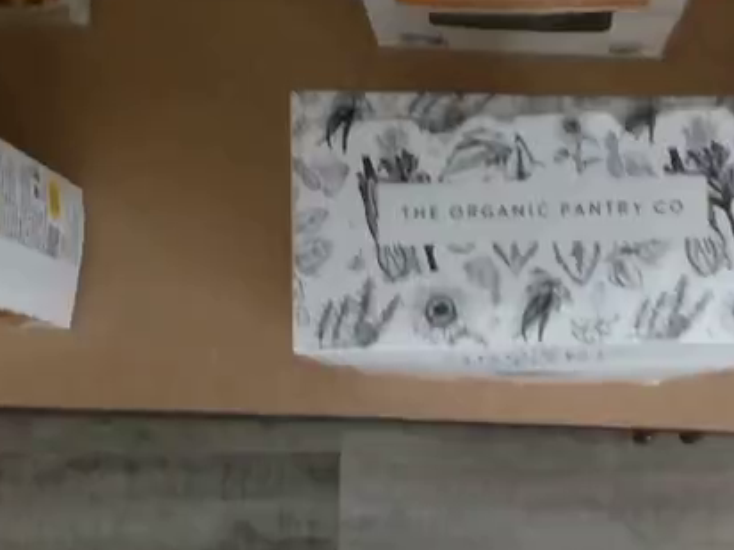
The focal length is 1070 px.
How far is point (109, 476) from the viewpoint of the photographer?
514 mm

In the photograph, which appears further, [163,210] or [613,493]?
[613,493]

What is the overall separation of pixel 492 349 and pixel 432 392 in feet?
0.59

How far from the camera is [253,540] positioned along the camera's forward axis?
50.3 cm

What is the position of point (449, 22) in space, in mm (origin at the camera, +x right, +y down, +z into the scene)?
(32, -98, 410)

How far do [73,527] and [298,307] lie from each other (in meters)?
0.30

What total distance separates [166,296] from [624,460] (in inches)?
8.62

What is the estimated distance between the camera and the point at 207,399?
17.38 inches

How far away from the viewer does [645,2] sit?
0.38 metres

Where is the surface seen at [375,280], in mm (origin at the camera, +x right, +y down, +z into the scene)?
(2, 1, 253)

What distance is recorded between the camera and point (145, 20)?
18.23 inches

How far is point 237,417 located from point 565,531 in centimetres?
16.1

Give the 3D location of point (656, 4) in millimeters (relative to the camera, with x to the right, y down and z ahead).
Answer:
(105, -98, 381)

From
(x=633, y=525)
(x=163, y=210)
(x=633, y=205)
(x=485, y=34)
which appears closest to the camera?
(x=633, y=205)

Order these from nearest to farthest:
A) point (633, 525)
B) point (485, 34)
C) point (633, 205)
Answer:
point (633, 205)
point (485, 34)
point (633, 525)

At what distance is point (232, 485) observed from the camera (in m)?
0.51

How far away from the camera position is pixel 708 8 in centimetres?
44.6

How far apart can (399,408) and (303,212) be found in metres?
0.19

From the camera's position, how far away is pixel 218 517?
50.6 cm

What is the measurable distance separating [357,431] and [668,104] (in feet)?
0.95

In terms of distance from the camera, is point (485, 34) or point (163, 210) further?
point (163, 210)

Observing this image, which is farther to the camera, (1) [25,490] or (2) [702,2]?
(1) [25,490]

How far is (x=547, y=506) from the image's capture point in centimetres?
49.2
